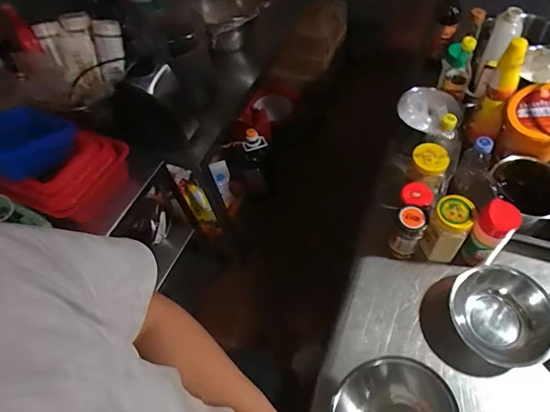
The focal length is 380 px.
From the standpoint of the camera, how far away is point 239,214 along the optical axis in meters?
1.672

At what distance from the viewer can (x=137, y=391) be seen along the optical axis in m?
0.277

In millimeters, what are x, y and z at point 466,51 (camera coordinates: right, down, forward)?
(456, -367, 862)

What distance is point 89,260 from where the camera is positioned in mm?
358

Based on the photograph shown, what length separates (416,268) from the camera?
0.787 metres

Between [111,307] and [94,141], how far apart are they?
0.751 metres

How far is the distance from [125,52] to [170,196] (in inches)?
17.38

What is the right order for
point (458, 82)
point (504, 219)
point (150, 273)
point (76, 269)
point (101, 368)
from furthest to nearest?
point (458, 82) > point (504, 219) > point (150, 273) > point (76, 269) > point (101, 368)

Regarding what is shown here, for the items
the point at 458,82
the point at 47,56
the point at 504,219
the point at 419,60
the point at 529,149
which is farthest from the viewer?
the point at 419,60

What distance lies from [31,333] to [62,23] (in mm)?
1124

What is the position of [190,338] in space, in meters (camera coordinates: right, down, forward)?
(-0.111, 0.177, 0.519)

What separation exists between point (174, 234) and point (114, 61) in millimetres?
559

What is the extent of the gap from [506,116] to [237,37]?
89.2cm

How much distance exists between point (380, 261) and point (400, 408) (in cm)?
29.4

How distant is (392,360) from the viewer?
0.593 m

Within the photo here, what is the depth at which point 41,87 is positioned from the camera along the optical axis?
112.6 cm

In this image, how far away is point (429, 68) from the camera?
4.154 ft

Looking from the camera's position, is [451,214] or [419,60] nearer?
[451,214]

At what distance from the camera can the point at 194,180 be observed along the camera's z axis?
64.06 inches

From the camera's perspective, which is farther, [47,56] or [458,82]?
[47,56]

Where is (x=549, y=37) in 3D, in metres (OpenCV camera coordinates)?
(0.790, -0.488, 1.023)

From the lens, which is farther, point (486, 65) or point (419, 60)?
point (419, 60)

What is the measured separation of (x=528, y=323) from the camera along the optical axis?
647mm
